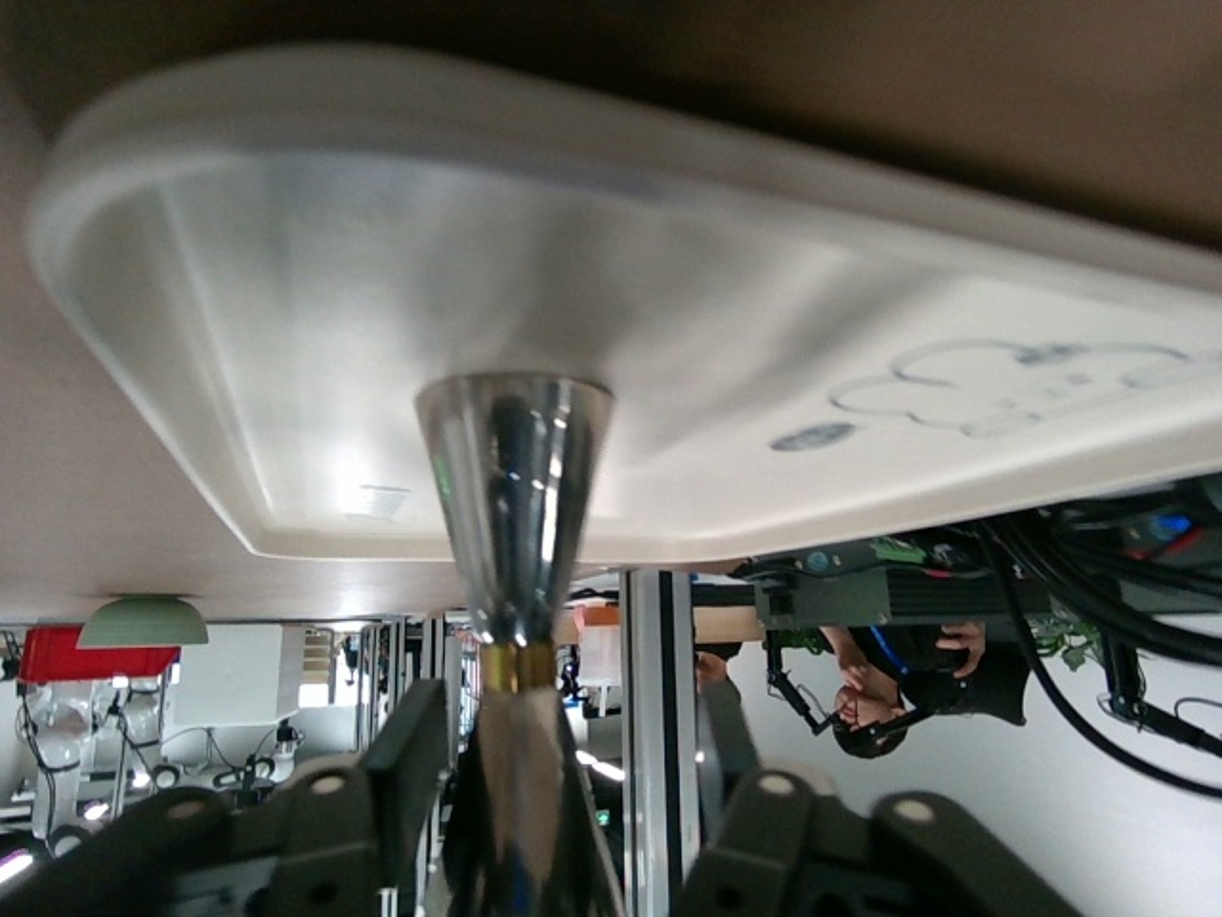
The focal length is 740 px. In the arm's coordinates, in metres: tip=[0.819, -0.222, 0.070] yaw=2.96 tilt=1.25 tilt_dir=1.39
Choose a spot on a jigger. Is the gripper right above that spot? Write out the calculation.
Jigger: at (516, 438)
Going straight down, the gripper lands at: (561, 436)
Offset right in the picture: about -0.004 m
Offset up in the picture: about 0.045 m
Picture right, in the arm's axes = (cos(yaw), sin(yaw)) = (cos(2.96), sin(2.96)) = (-0.984, 0.181)
Picture up, in the arm's axes = (-sin(yaw), cos(yaw)) = (-0.181, -0.984)
Move = offset right * picture right + offset up * picture up = -0.004 * (-0.984, 0.181) + 0.045 * (-0.181, -0.984) = (-0.004, -0.045) m
New position = tip + move = (0.819, -0.222) + (-0.004, -0.045) = (0.815, -0.267) m
Length of the move = sqrt((-0.004)^2 + (-0.045)^2) = 0.045 m
Lined up (within 0.02 m)? 0.045 >= 0.02, so no
